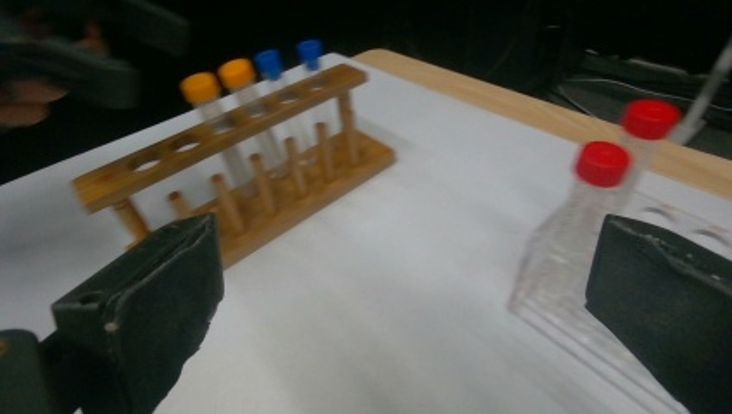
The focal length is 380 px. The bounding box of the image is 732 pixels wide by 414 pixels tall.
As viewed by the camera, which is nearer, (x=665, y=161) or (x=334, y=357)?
(x=334, y=357)

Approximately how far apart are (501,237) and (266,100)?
21.9 cm

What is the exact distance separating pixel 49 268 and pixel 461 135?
0.397 m

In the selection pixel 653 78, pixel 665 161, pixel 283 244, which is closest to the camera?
pixel 283 244

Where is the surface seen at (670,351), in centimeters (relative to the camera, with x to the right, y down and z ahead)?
(5.6, 2.7, 6.8)

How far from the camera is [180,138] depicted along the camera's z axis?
0.904 ft

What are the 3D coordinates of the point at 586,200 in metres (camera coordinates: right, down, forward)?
(0.101, -0.003, 0.172)

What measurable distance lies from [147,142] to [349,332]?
356 mm

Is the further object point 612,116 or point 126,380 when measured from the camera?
point 612,116

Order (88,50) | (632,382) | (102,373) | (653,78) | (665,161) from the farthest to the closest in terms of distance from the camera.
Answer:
1. (653,78)
2. (665,161)
3. (632,382)
4. (88,50)
5. (102,373)

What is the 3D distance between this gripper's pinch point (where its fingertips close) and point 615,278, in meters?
0.056

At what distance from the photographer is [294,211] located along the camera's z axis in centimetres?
31.4

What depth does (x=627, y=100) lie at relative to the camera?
1.579m

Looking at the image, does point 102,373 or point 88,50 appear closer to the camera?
point 102,373

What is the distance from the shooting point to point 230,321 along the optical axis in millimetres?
258

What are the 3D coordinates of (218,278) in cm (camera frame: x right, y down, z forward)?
(-3.4, 1.7, 8.6)

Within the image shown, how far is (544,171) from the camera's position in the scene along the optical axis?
349 millimetres

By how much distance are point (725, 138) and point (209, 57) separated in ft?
5.711

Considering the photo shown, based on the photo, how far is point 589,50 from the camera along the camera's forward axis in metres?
1.906

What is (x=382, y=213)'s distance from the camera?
0.325 metres

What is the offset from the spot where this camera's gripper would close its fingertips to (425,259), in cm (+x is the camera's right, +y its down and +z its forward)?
(3.7, 3.4, 17.2)

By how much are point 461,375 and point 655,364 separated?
163 mm

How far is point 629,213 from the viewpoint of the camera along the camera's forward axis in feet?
0.687

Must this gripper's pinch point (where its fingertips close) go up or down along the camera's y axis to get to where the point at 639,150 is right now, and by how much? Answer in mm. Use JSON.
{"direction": "up", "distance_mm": 35}

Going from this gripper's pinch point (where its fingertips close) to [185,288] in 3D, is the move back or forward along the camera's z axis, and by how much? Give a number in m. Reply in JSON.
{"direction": "back", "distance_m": 0.039}

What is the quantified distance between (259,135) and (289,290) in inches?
5.04

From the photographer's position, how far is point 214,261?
0.085 metres
